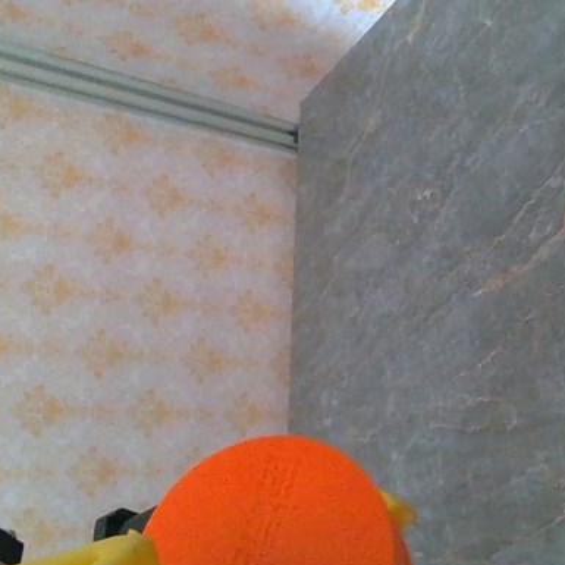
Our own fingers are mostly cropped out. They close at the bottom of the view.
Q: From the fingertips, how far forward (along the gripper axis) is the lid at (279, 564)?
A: 0.007 metres.
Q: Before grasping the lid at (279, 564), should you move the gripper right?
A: No.
